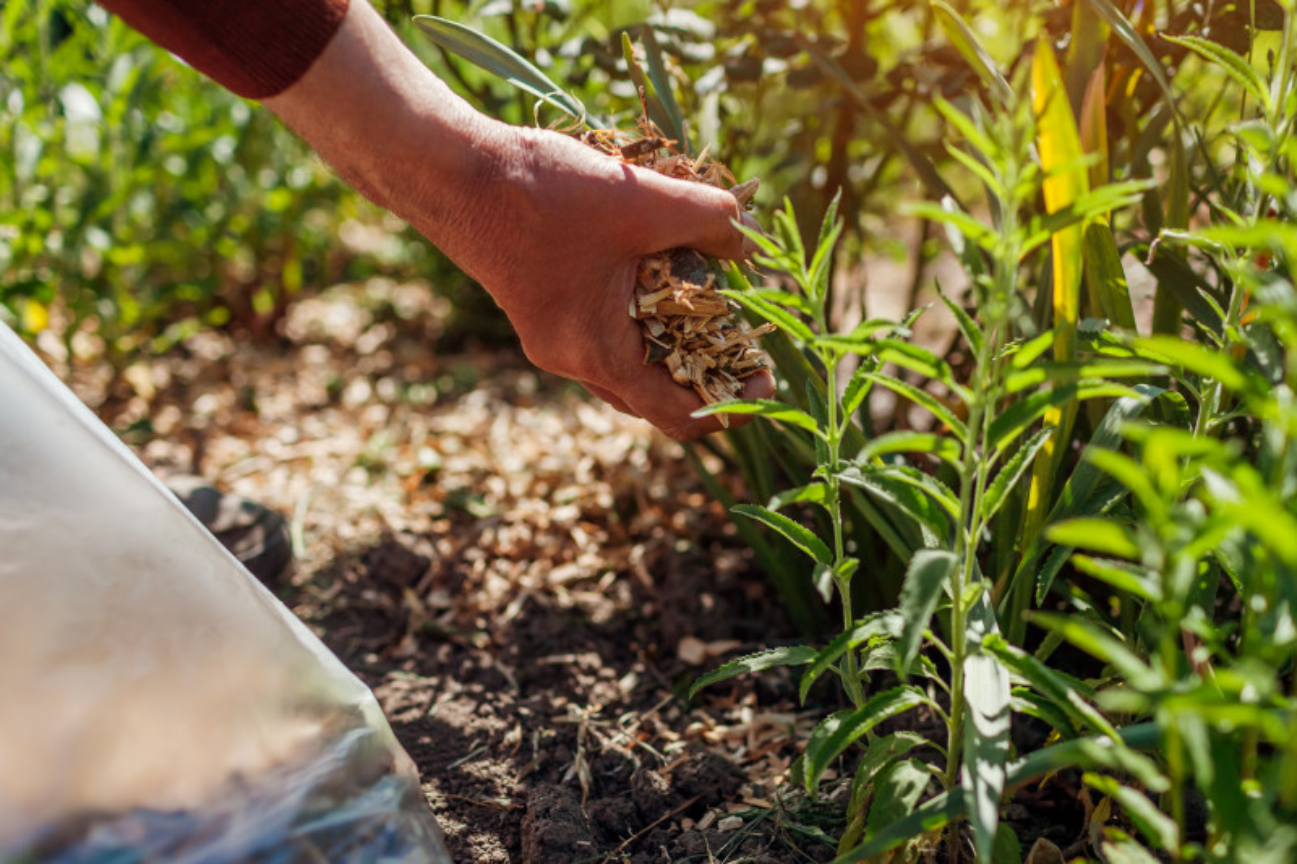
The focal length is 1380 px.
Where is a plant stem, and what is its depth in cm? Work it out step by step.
Pixel: (837, 524)
Edge pixels: (827, 352), (856, 705)
Size in the image = sqrt((856 - 827)^2 + (705 - 352)^2) = 354 px
Real size: about 15.2 cm
Distance from the camera = focal length * real size / size in the image = 1380 * 15.2 / 354 = 59.3 cm
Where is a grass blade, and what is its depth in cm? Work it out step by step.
Pixel: (498, 62)
Edge pixels: (415, 15), (584, 111)
Size in the image = sqrt((584 - 415)^2 + (111 - 15)^2) = 194 px
Real size: about 9.6 cm
Distance from the camera = focal length * real size / size in the image = 1380 * 9.6 / 194 = 68.3 cm
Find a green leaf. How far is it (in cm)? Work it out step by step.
Pixel: (957, 801)
Edge pixels: (834, 859), (1151, 723)
Size in the image = sqrt((1151 - 834)^2 + (859 - 723)^2) = 345 px
Real size: about 13.0 cm
Distance from the camera = focal length * real size / size in the image = 1380 * 13.0 / 345 = 52.0 cm
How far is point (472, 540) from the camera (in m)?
0.919
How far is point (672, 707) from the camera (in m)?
0.756
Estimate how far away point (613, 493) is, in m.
0.949
